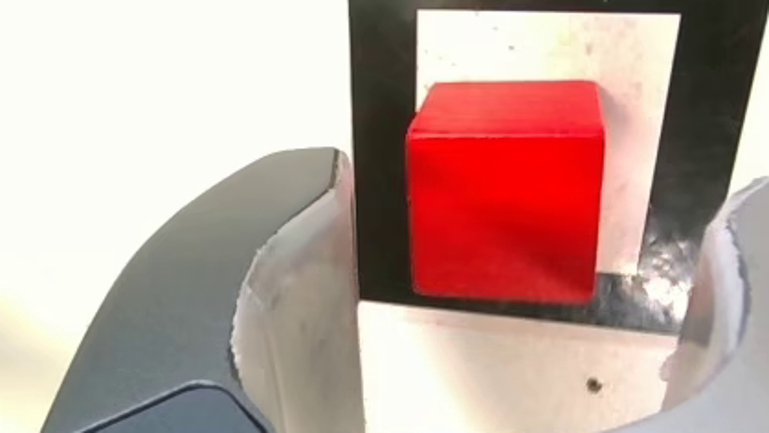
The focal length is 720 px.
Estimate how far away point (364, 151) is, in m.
0.202
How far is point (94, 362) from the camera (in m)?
0.079
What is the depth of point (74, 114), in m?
0.220
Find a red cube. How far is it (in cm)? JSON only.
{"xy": [501, 153], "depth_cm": 14.9}
